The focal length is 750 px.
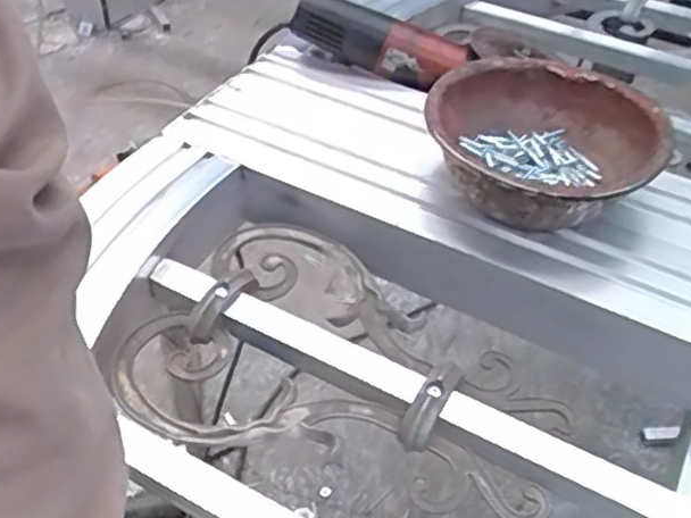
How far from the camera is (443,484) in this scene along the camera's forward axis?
3.840 ft

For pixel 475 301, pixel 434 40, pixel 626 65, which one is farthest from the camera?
pixel 626 65

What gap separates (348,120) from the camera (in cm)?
75.4

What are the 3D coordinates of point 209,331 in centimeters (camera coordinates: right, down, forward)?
(-10.5, 5.6, 57.5)

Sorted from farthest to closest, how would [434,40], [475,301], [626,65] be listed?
[626,65] → [434,40] → [475,301]

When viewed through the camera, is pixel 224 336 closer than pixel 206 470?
No

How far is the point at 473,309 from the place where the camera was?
25.19 inches

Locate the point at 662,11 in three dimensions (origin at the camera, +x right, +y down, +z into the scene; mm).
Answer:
(415, -324, 985)

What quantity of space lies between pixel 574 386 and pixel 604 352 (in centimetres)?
4.9

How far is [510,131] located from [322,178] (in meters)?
0.183

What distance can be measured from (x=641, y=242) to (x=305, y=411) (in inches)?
12.51

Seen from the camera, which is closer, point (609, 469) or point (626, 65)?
point (609, 469)

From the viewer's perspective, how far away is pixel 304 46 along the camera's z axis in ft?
2.653

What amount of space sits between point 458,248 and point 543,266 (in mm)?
70

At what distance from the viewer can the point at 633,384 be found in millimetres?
597

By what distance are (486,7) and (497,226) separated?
1.464ft

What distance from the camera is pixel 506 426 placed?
51.7 cm

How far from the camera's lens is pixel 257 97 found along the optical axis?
77.0cm

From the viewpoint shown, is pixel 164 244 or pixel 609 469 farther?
pixel 164 244

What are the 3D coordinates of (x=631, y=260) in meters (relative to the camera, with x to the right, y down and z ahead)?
(0.235, 0.001, 0.617)

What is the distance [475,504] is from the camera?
1140 mm

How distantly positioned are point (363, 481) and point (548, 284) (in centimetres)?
71.2

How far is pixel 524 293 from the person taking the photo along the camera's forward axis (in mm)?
600
